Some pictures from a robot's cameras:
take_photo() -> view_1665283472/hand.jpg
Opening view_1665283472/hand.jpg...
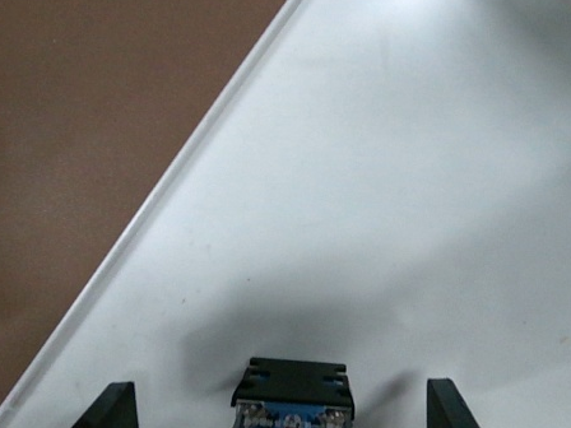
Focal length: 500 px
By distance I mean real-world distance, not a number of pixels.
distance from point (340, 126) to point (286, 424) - 10.7 centimeters.
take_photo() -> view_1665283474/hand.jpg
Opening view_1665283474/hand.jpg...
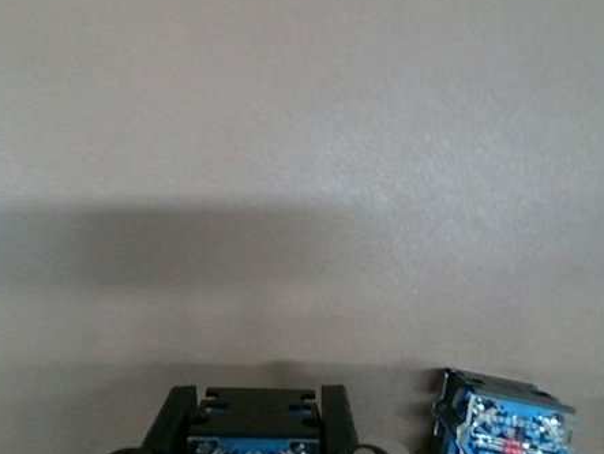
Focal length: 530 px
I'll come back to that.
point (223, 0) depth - 18.2 centimeters.
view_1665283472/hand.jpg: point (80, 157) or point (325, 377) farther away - Point (80, 157).
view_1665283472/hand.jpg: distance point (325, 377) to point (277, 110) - 10.1 centimeters.
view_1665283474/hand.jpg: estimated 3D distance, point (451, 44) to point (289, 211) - 8.1 centimeters.
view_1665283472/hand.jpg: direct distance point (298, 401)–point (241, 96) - 11.3 centimeters.
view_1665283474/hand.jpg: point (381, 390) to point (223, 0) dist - 14.7 centimeters.
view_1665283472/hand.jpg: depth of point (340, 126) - 18.9 centimeters.
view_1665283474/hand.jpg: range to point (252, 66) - 18.3 centimeters.
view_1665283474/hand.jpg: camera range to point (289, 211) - 18.3 centimeters.
